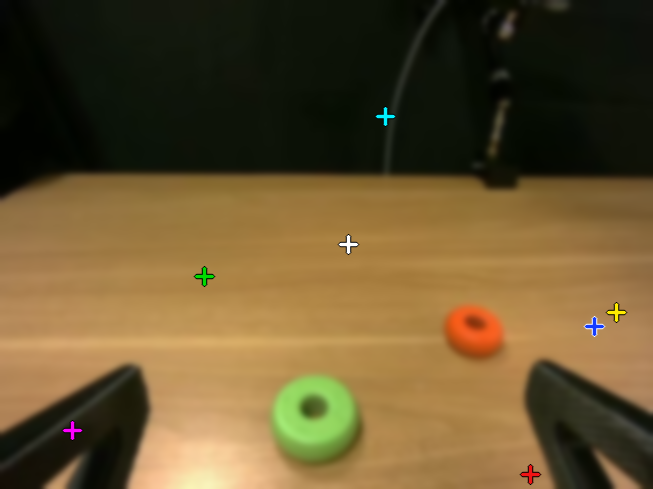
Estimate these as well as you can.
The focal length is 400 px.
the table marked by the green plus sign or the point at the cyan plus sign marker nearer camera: The table marked by the green plus sign
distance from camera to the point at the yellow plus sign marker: 14 in
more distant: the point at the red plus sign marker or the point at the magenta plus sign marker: The point at the red plus sign marker
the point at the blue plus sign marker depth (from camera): 13 in
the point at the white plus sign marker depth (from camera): 17 in
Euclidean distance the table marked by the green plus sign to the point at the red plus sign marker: 12 in
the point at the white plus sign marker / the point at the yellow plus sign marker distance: 10 in
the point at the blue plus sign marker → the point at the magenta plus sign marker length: 15 in
